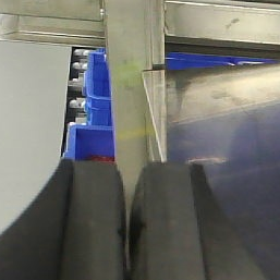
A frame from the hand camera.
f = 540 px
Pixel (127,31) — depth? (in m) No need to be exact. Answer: about 0.56m
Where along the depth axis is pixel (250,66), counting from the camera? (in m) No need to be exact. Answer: about 0.57m
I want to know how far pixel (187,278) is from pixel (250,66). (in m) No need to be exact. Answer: about 0.51m
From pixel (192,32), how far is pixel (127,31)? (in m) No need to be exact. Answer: about 0.07m
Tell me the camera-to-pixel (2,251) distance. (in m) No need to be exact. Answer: about 0.09m
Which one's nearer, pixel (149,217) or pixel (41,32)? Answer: pixel (149,217)
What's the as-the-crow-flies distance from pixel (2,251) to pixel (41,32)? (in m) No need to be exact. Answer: about 0.56m
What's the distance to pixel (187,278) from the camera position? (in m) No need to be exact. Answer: about 0.08m
